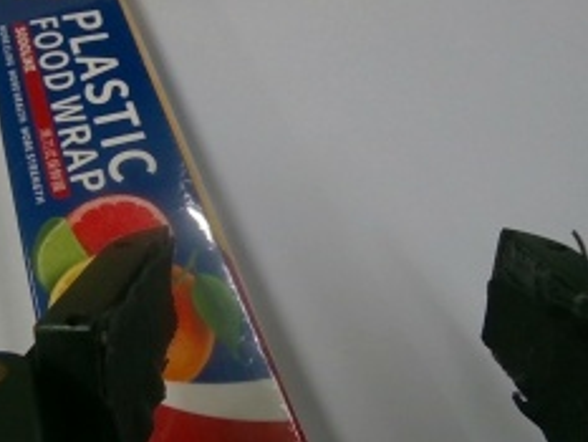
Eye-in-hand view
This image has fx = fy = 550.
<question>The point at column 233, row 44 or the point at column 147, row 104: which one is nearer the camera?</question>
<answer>The point at column 147, row 104</answer>
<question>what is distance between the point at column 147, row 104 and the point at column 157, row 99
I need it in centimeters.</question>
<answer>Approx. 0.4 cm</answer>
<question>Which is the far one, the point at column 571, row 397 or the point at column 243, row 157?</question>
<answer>The point at column 243, row 157</answer>
